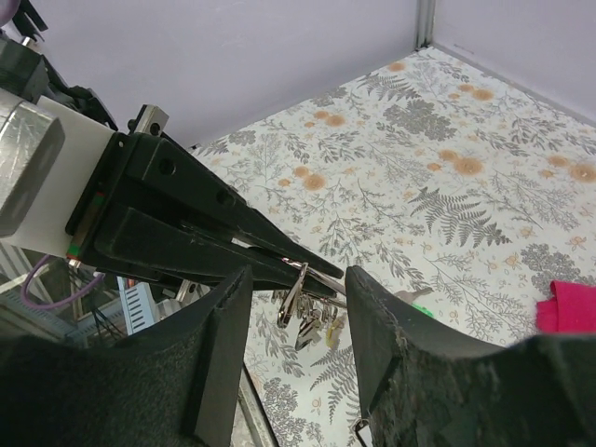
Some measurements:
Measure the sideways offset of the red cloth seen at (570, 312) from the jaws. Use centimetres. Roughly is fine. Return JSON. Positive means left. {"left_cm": -31}
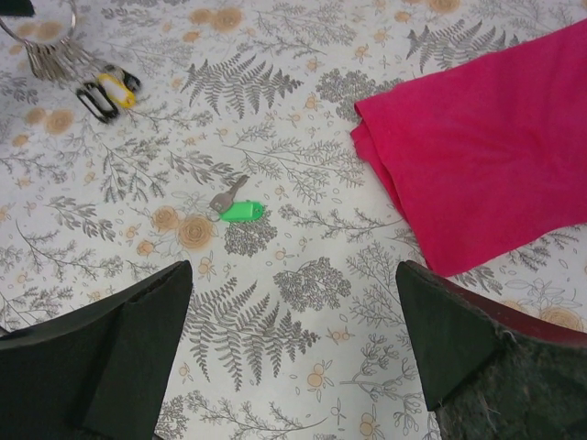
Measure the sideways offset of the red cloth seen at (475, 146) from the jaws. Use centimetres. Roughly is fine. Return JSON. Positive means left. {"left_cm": -18}
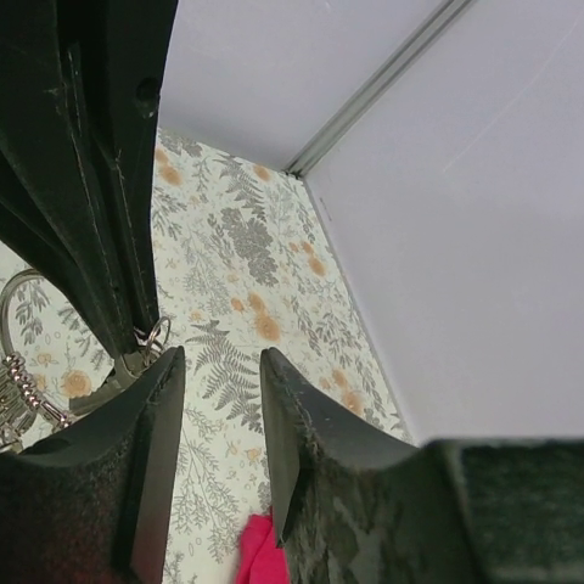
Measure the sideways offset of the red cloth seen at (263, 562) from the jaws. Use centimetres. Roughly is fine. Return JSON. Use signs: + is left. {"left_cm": -4}
